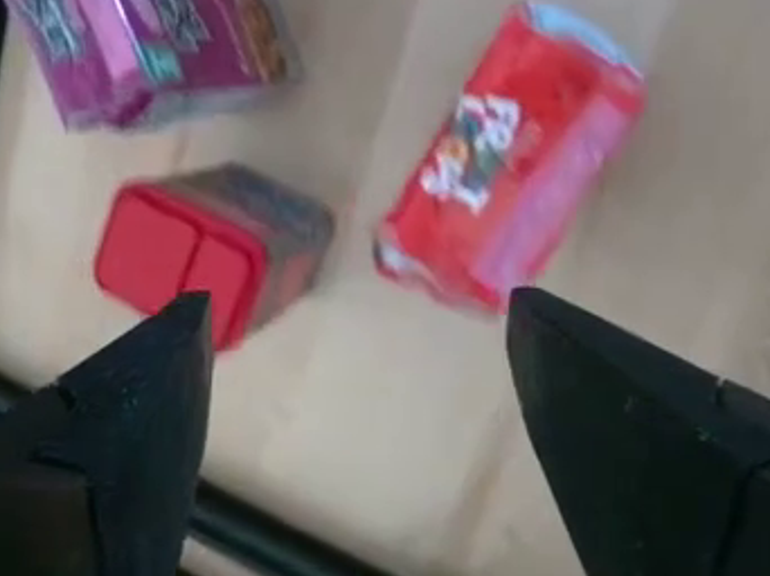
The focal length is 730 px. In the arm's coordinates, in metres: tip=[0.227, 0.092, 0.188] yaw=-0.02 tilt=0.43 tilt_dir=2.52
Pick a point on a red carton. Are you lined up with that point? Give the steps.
Red carton: at (509, 185)
Spot straight below the gripper: (430, 241)
Error right in the picture ≈ 0.018 m
Error up in the picture ≈ 0.013 m
Picture right, in the arm's axes = (cos(yaw), sin(yaw)) = (cos(-0.02), sin(-0.02)) = (1.000, -0.020)
Picture up, in the arm's axes = (-sin(yaw), cos(yaw)) = (0.020, 1.000)
Move = error right · picture right + error up · picture up = 0.018 · (1.000, -0.020) + 0.013 · (0.020, 1.000) = (0.018, 0.013) m
New position = tip + move = (0.227, 0.092) + (0.018, 0.013) = (0.245, 0.105) m
Length of the move = √(0.018² + 0.013²) = 0.022 m
Lined up (within 0.02 m)? 0.022 ≥ 0.02, so no
